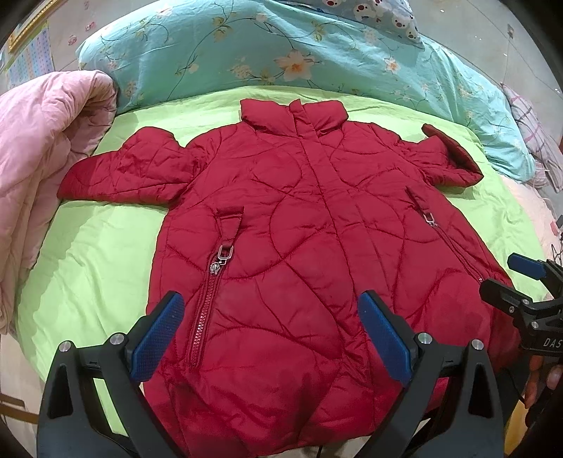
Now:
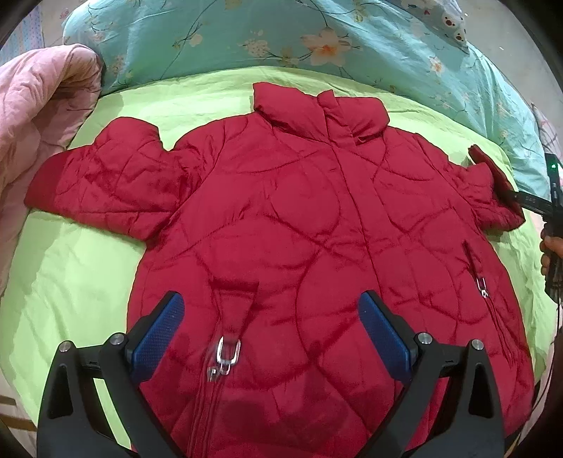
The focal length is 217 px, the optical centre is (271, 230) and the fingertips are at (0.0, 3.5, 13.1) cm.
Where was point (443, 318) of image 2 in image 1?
[389, 237]
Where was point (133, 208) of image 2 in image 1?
[161, 182]
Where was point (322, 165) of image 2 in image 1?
[290, 150]
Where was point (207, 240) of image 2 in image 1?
[211, 195]
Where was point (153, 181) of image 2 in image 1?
[175, 164]
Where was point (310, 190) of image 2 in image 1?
[280, 164]
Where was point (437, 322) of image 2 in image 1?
[383, 240]
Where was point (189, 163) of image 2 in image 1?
[198, 154]
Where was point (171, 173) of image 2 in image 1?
[187, 159]
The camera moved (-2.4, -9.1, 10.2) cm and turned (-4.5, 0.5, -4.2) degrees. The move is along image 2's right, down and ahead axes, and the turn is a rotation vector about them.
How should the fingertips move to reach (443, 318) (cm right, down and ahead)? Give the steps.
In image 1: (389, 237)
Lens distortion: too large to triangulate
Depth by eye ≈ 15.6 cm
Right of the camera ≈ 17.6 cm
Down from the camera ≈ 9.0 cm
From the fingertips = (right, down, depth) − fingertips = (17.6, 9.0, 15.6) − (0.0, 3.5, 13.1) = (17.6, 5.5, 2.5) cm
Between the fingers? no
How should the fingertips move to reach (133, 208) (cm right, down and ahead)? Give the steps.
In image 1: (161, 182)
Lens distortion: too large to triangulate
Depth by eye ≈ 20.1 cm
Right of the camera ≈ -15.0 cm
Down from the camera ≈ -2.4 cm
From the fingertips = (right, down, depth) − fingertips = (-15.0, -2.4, 20.1) − (0.0, 3.5, 13.1) = (-15.0, -5.9, 7.0) cm
Between the fingers? no
